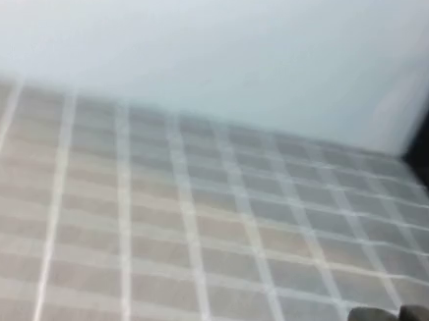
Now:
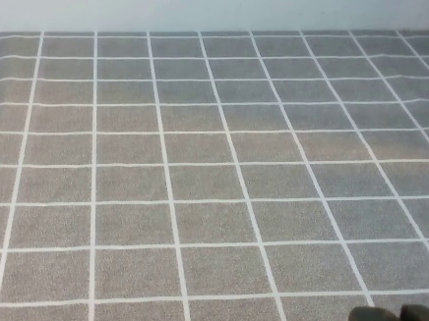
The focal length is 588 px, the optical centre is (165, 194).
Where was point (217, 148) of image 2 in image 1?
[175, 224]
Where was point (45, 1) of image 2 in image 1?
[32, 53]
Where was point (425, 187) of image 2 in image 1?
[364, 297]
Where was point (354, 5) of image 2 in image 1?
[317, 118]
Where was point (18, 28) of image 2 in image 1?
out of view
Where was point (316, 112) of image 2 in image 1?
[271, 207]
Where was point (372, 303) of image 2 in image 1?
out of view
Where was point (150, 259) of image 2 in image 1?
[94, 320]
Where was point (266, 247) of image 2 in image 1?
out of view
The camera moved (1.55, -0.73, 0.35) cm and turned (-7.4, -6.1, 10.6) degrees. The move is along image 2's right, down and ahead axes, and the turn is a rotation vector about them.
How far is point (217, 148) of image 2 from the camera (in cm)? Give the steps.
In image 1: (175, 224)
Lens distortion: small
Without the rotation = (175, 224) rotated by (7.4, 6.1, -10.6) degrees = (236, 140)
Shift in x = 236 − 217 = 19 px
Pixels from centre = 236 − 165 = 71 px
Depth = (focal length × move right − pixels from centre × move ahead) ÷ shift = (588 × 1.55 − 71 × 0.35) ÷ 19 = (911.4 − 24.85) ÷ 19 = 886.55 ÷ 19 = 46.7 cm
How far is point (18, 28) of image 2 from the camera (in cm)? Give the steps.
In image 1: out of view, so can't triangulate
Depth by eye ≈ 60.9 cm
